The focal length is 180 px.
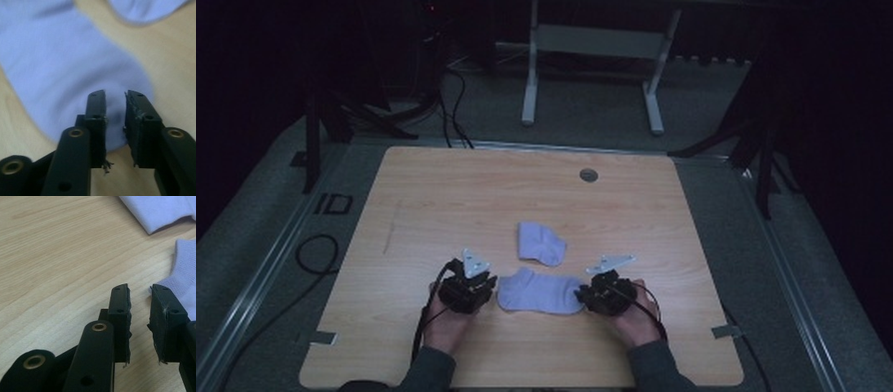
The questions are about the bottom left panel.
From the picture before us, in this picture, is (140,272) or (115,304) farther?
(140,272)

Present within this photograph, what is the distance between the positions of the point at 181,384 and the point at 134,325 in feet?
0.15

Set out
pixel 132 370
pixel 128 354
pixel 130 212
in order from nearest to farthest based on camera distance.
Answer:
pixel 128 354 → pixel 132 370 → pixel 130 212

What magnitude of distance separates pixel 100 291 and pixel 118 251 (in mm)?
43

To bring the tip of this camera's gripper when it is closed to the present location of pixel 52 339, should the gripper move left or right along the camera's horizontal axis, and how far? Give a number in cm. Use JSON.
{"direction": "left", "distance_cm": 5.7}

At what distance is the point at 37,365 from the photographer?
2.42 inches

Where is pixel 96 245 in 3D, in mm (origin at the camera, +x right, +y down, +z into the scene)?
(-1, -45, 164)

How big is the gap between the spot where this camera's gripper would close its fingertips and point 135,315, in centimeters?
2.0

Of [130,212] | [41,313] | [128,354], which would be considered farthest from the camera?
[130,212]

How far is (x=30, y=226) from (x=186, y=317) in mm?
172

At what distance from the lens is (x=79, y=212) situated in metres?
0.19

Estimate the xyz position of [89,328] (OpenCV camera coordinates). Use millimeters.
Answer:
(-3, 14, 73)

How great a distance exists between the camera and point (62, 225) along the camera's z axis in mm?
181

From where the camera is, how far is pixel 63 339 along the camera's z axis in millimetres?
127

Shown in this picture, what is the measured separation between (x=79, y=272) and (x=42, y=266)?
3.3cm

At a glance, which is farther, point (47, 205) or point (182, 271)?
point (47, 205)

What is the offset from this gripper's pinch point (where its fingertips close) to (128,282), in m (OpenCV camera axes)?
(-0.001, -0.016, 0.032)

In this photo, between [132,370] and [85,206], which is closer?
[132,370]

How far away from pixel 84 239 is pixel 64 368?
128 mm

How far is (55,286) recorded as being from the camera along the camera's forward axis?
0.486 feet

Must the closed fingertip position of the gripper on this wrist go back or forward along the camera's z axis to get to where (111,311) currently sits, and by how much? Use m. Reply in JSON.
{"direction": "back", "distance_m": 0.031}

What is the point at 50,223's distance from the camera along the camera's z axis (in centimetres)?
18.4

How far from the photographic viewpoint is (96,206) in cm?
18.9

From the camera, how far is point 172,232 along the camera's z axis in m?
0.16

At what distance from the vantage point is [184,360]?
0.230ft

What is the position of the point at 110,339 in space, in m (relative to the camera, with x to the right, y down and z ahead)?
(0.005, 0.017, 0.065)
